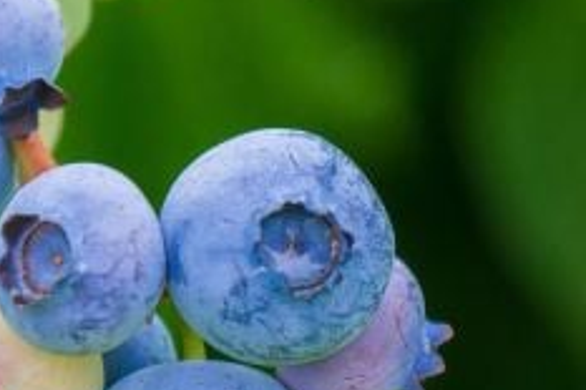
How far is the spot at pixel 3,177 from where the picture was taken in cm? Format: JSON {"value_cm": 22.6}
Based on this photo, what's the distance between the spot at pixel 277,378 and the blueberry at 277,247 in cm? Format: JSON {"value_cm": 1.5}
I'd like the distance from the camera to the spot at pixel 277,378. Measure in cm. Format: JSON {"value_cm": 22.0}
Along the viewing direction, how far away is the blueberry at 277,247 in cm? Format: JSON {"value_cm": 21.0}
